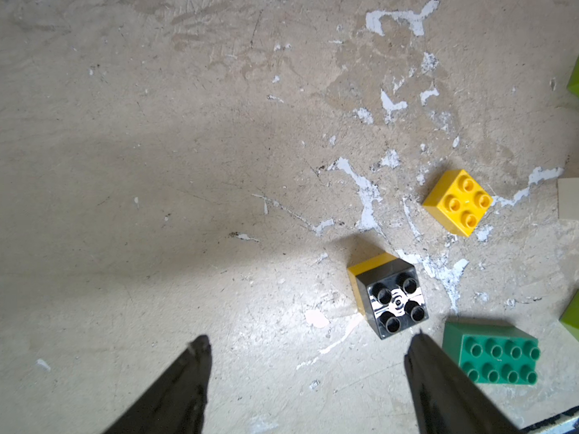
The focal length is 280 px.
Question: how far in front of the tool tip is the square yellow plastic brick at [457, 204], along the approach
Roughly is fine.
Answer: 10 cm

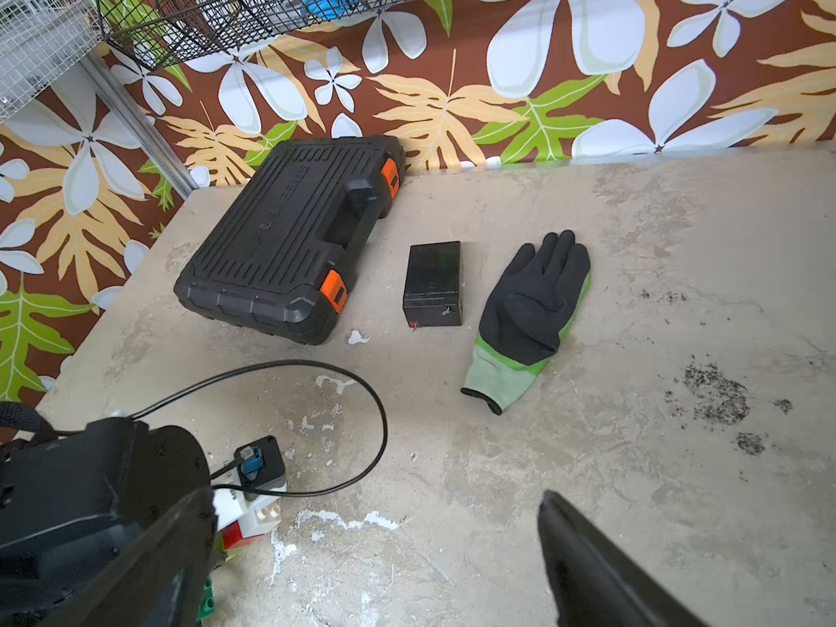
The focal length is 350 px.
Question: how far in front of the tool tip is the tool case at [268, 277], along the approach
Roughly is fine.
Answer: 40 cm

